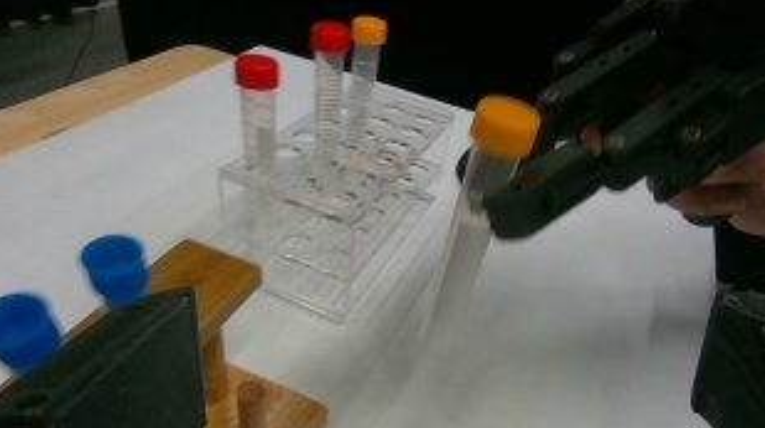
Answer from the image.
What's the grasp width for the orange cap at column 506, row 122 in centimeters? The real width of the orange cap at column 506, row 122 is roughly 2.0 cm.
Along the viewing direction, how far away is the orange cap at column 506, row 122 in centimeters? Measured from the camera, the orange cap at column 506, row 122 is 16.7 cm away.
